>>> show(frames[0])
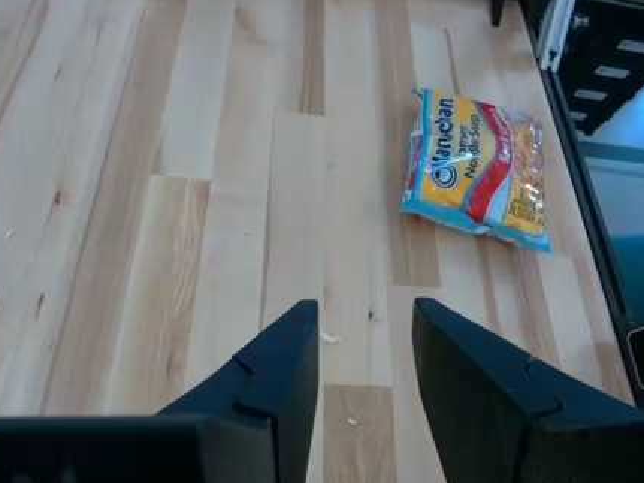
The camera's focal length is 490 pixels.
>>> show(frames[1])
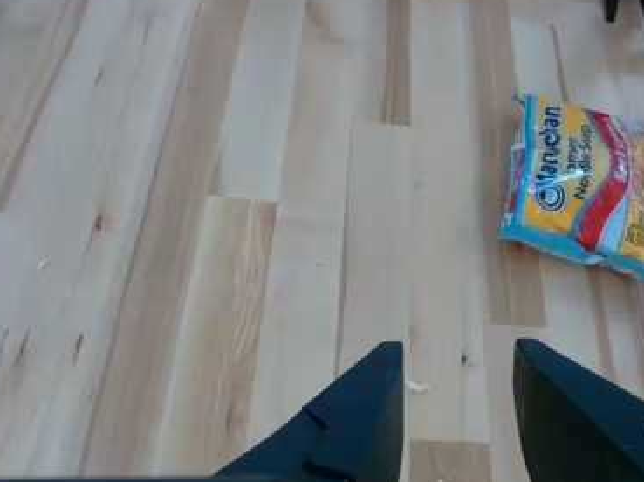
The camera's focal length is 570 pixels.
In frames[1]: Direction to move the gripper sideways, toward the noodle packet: right.
